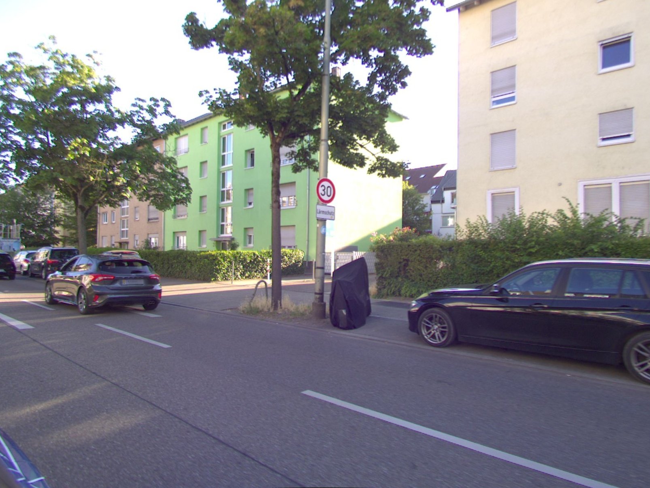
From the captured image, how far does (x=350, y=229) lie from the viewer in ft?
87.5

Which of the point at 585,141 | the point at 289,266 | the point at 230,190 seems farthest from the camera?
the point at 230,190

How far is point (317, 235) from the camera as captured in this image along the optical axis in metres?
24.2

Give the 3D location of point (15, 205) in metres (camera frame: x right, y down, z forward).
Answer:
(-36.92, -4.39, 48.25)

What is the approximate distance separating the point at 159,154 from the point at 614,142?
18824mm

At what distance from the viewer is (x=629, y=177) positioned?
47.7 ft

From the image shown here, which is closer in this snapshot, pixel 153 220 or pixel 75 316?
pixel 75 316

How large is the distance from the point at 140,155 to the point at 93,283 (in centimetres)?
1164

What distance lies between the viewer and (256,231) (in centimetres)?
2799

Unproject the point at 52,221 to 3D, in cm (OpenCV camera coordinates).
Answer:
(-3431, -274, 5087)

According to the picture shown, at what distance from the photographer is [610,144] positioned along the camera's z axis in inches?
585

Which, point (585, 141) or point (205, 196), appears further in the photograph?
point (205, 196)

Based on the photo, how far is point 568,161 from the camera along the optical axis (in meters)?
15.8

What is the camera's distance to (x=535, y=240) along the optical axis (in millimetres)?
9377

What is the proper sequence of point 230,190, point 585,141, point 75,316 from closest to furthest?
point 75,316
point 585,141
point 230,190

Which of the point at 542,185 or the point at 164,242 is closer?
the point at 542,185

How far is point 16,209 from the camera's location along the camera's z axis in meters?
48.4

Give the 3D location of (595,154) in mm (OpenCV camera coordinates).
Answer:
(10133, -3270, 15190)

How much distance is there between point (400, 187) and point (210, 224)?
15.1m

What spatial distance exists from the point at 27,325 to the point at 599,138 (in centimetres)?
1834

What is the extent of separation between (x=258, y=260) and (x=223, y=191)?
1274 cm

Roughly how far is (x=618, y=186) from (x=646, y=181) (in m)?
0.80

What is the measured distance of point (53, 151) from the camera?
20297 millimetres
